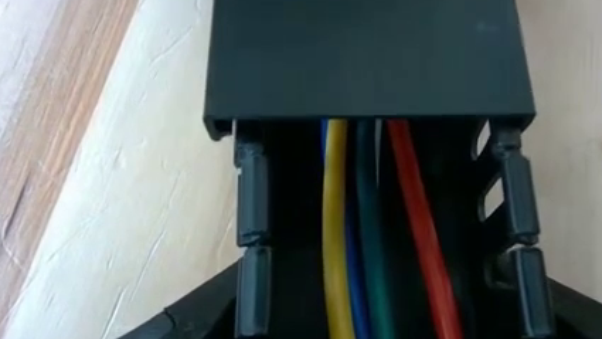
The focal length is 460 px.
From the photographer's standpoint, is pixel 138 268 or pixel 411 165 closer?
pixel 411 165

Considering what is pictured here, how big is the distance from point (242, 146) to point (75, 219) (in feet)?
0.235

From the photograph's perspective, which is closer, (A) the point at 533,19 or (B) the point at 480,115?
(B) the point at 480,115

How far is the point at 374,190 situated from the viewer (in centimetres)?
9.7

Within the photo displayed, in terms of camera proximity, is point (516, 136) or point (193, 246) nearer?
point (516, 136)

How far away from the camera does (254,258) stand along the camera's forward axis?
7.6cm

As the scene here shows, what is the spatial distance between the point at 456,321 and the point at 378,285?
0.017 metres

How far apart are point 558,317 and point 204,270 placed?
84 mm

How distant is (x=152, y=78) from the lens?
0.141 m

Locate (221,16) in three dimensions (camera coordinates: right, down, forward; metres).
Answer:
(-0.014, -0.028, 0.086)

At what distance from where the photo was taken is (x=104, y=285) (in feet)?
0.401

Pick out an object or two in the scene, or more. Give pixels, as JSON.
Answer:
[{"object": "cables", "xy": [377, 288]}]

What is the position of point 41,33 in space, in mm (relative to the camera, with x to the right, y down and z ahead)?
(-80, -42, 149)

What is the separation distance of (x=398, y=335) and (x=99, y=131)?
0.101 m

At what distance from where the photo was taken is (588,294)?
107 mm

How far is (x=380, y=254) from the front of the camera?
9.4cm

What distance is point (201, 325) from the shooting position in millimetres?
69

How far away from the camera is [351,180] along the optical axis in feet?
0.320
